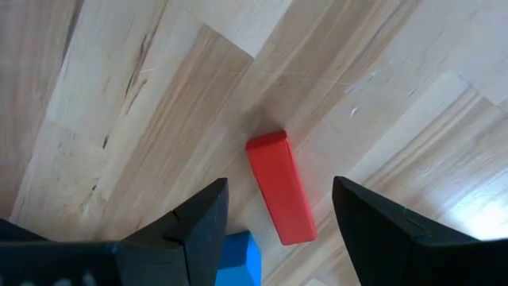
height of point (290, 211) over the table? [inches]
0.7
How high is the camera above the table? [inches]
5.8
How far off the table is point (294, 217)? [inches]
0.7
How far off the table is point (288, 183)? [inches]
0.7
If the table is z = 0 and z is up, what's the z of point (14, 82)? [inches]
0.0
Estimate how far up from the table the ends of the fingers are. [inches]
2.2
